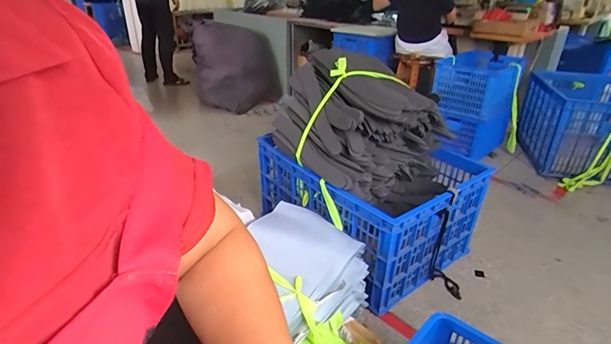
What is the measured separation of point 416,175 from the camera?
5.131 feet

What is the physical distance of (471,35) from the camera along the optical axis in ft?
8.35

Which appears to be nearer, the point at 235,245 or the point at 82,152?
the point at 82,152

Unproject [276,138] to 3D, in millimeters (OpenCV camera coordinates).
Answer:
(-117, -134, 1492)

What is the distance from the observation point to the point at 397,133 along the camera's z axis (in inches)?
54.08

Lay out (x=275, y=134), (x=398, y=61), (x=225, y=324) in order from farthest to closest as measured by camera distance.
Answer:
(x=398, y=61)
(x=275, y=134)
(x=225, y=324)

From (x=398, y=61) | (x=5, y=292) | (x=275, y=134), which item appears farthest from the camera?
(x=398, y=61)

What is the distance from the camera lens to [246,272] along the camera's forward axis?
336mm

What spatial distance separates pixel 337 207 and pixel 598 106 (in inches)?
70.70

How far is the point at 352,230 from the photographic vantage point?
4.395ft

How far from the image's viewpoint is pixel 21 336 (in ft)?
0.48

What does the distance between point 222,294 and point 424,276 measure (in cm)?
130.0

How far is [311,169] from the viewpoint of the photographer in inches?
53.93

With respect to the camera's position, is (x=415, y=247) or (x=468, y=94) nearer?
(x=415, y=247)

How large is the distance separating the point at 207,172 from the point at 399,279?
113.9 cm

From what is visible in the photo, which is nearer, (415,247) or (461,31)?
(415,247)

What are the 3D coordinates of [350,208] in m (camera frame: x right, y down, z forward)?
(0.155, 0.126, 1.295)

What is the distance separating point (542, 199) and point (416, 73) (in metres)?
1.03

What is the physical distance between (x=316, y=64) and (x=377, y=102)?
298mm

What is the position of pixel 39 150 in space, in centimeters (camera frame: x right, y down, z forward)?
(-12.2, -1.0, 17.2)

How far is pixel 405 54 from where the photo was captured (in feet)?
7.88

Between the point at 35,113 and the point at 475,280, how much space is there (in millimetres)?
1593

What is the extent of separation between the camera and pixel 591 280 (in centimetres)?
152.4
